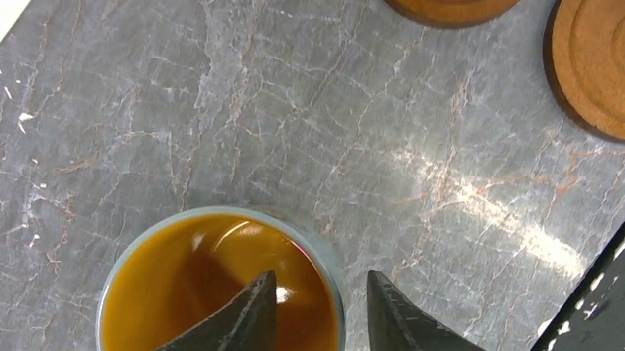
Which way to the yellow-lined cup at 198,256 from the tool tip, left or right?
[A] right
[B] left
B
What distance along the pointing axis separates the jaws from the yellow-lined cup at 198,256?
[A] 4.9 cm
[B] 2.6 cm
B
